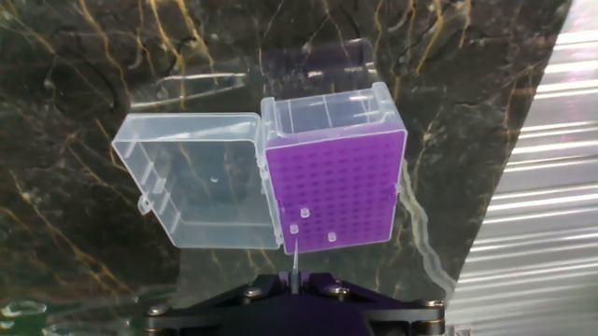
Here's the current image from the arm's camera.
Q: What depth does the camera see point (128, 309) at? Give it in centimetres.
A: 46.6 centimeters
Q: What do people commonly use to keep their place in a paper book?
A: A bookmark
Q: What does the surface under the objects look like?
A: It is a dark, marble-like surface with golden veins.
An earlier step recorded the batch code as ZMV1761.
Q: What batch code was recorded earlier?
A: The batch code recorded earlier was ZMV1761.
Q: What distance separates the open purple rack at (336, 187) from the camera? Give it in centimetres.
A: 26.8 centimeters
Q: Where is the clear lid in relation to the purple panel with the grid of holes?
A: The clear lid is to the left of the purple panel, right next to it.
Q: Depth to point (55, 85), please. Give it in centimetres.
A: 24.1 centimeters
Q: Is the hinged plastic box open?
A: Yes, the hinged plastic box is open.
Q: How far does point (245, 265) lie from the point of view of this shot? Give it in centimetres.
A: 42.2 centimeters
